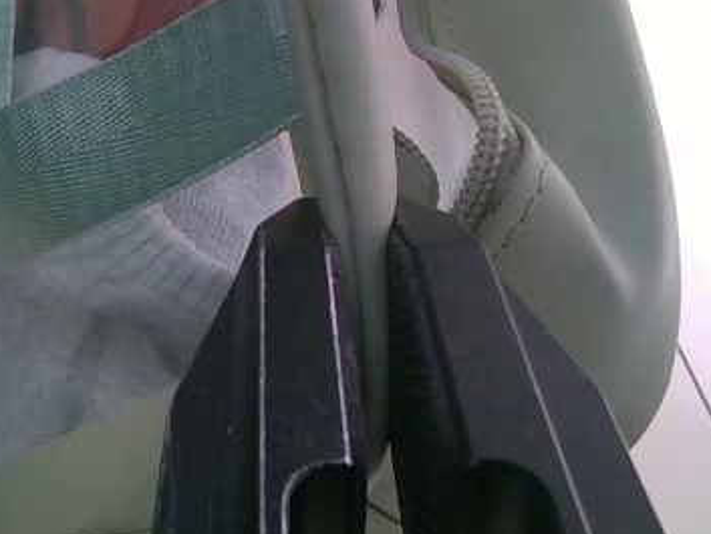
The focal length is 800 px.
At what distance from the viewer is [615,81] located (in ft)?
0.440

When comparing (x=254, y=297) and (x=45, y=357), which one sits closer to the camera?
(x=254, y=297)

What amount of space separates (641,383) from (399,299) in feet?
0.197

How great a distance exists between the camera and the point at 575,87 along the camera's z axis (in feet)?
0.438

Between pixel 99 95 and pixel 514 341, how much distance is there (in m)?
0.072

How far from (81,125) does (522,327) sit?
0.241 feet

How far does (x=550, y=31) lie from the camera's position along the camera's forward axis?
13.7 centimetres

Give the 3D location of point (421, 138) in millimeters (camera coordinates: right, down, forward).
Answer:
(8, -17, 102)

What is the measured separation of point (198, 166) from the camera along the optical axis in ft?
0.355

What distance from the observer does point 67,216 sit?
121 mm

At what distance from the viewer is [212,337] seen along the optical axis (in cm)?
6.8

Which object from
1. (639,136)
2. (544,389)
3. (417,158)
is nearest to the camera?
(544,389)

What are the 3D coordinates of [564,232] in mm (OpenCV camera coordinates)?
(27, -5, 108)

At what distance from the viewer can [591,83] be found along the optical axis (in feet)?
0.438

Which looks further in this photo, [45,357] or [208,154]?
[45,357]

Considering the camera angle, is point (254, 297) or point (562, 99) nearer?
point (254, 297)

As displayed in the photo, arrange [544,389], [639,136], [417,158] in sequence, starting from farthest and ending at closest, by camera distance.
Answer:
[639,136] > [417,158] > [544,389]

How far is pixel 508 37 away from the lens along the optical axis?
138 mm

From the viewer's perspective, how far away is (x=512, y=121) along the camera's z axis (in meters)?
0.110

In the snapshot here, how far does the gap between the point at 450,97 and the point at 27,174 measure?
65mm

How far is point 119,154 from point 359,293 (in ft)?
0.174

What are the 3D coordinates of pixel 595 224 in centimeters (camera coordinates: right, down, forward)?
(3.6, -0.7, 12.4)
